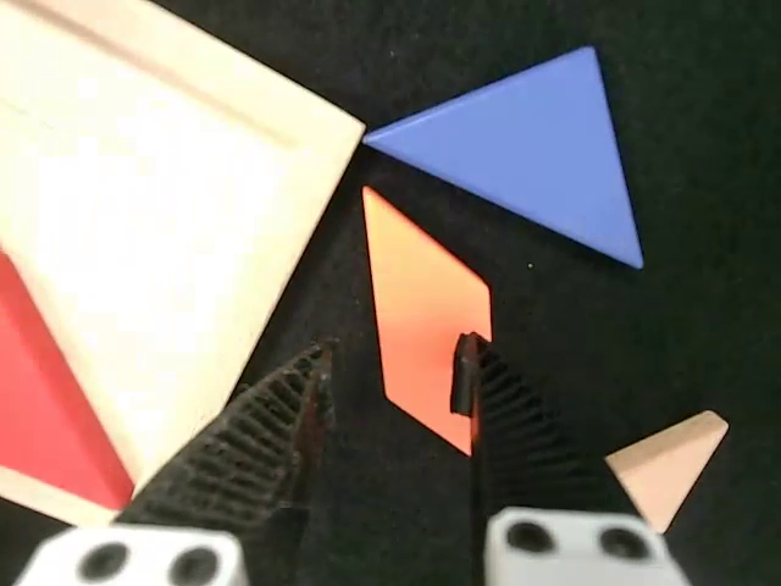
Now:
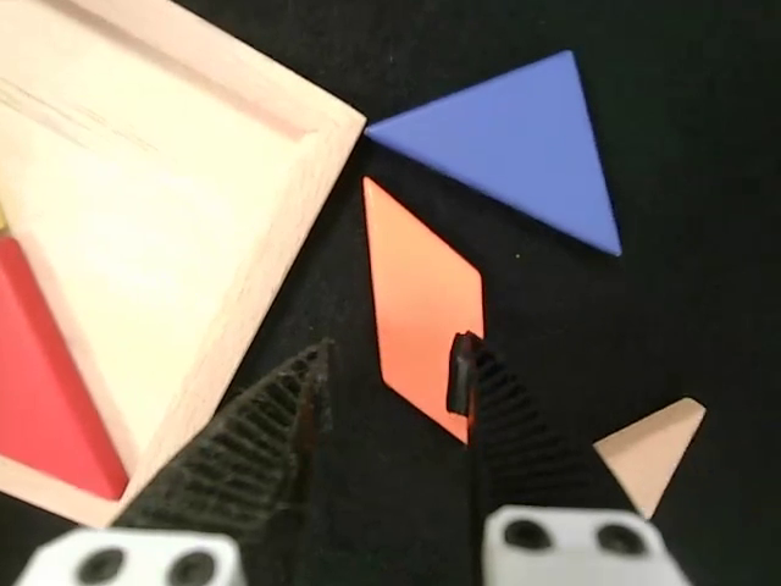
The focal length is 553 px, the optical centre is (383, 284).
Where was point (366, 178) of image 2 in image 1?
[366, 188]
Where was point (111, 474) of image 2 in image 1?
[115, 485]
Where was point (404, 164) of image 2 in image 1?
[407, 171]
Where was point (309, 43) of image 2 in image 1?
[302, 42]
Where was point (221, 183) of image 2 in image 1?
[213, 195]
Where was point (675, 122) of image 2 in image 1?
[707, 121]
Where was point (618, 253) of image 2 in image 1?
[639, 265]
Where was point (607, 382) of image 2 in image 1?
[623, 395]
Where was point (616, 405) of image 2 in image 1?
[633, 418]
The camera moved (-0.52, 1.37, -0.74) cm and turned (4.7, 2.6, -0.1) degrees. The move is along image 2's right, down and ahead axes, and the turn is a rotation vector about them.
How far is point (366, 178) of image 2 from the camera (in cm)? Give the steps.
In image 1: (366, 188)
Lens distortion: small
Without the rotation = (366, 188) rotated by (-4.7, -2.6, 0.1) degrees = (341, 234)
Shift in y = 234 - 178 = 56 px
Pixels from centre = 234 - 284 = -50 px
Depth = (focal length * move down - pixels from centre * move ahead) / shift = (553 * 1.37 - (-50) * (-0.74)) / 56 = (757.61 - 37) / 56 = 720.61 / 56 = 12.9 cm
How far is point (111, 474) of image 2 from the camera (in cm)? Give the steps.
In image 1: (115, 485)
Lens distortion: small
Without the rotation = (115, 485) rotated by (-4.7, -2.6, 0.1) degrees = (73, 543)
Shift in y = 543 - 474 = 69 px
Pixels from centre = 543 - 284 = 259 px
Depth = (focal length * move down - pixels from centre * move ahead) / shift = (553 * 1.37 - 259 * (-0.74)) / 69 = (757.61 - (-191.66)) / 69 = 949.27 / 69 = 13.8 cm
